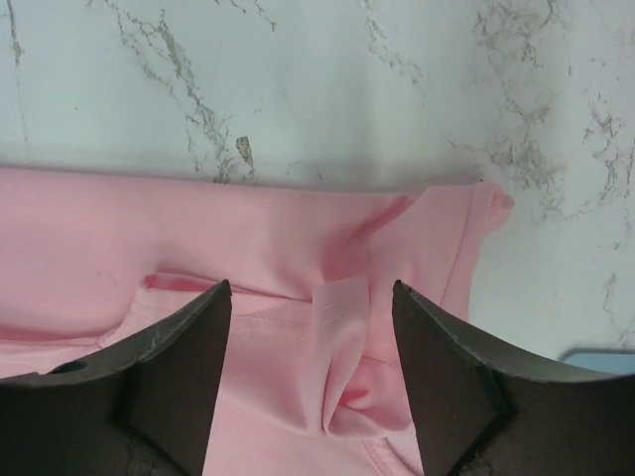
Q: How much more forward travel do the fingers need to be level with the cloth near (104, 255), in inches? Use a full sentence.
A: Along where the gripper points, the separation between its tips and the cloth near (104, 255) is 1.9 inches.
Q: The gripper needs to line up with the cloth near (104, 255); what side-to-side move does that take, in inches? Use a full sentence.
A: Lining my fingers up with the cloth near (104, 255) takes a sideways move of 4.4 inches left.
